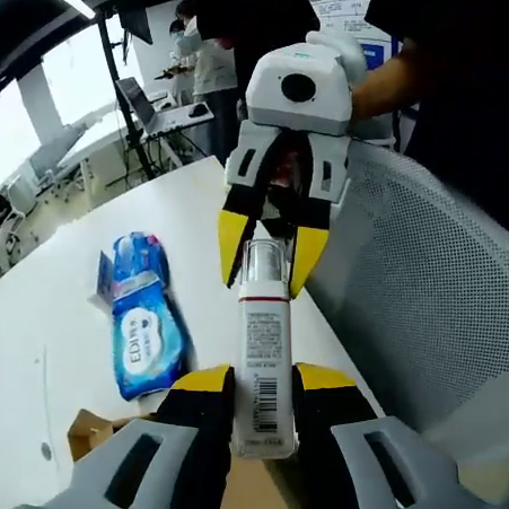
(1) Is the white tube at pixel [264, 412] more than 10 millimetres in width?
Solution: yes
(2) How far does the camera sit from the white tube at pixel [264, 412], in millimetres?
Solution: approx. 89 millimetres
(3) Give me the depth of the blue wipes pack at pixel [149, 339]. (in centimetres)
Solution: approx. 30.1 centimetres
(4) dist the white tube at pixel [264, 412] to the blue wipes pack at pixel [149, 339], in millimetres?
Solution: approx. 273 millimetres
